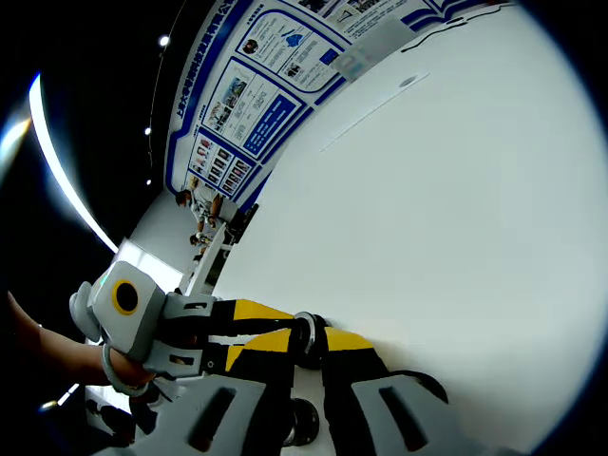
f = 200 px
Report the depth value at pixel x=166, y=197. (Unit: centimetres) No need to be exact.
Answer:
395
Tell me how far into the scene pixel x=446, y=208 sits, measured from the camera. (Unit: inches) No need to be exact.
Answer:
4
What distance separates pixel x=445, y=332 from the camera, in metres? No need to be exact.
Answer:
0.07
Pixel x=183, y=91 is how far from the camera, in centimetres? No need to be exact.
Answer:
183
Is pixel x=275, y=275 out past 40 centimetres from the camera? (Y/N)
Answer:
N
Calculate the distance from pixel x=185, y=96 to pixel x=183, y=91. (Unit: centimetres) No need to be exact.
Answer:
8
